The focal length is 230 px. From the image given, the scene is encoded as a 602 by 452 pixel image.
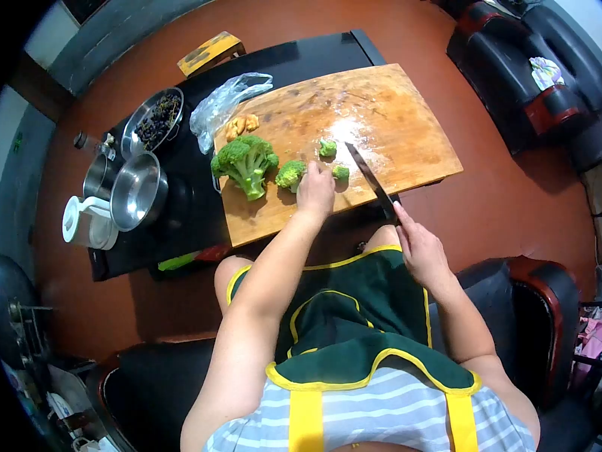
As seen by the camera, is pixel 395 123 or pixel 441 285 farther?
pixel 395 123

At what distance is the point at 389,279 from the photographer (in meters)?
0.452

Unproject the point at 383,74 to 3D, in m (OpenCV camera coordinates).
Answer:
(0.219, -0.429, 0.521)

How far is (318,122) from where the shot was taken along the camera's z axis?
0.520 meters

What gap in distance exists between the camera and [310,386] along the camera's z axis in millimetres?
197

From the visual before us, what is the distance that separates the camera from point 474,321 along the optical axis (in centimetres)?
26.4

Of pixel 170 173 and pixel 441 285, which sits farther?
pixel 170 173

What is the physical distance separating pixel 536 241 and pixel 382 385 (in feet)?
4.948

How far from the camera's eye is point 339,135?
0.505 meters

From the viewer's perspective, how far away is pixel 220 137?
0.555 m

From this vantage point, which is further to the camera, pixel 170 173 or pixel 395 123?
pixel 170 173

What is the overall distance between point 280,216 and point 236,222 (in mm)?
105

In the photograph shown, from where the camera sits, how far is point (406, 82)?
1.682 ft

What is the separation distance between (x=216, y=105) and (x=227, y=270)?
0.422m

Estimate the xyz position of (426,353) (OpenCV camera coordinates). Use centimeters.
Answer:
(15.0, 15.9, 22.2)

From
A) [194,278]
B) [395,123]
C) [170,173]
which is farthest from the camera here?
[194,278]

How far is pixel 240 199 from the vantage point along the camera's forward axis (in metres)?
0.519

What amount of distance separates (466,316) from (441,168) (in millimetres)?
343

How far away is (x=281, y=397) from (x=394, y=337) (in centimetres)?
15.3

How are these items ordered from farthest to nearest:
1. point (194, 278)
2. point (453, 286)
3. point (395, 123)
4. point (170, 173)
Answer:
point (194, 278) > point (170, 173) > point (395, 123) > point (453, 286)

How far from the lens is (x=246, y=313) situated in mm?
287

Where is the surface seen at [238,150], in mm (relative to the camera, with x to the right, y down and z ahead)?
(-118, -138, 400)

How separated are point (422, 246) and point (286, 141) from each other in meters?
0.386
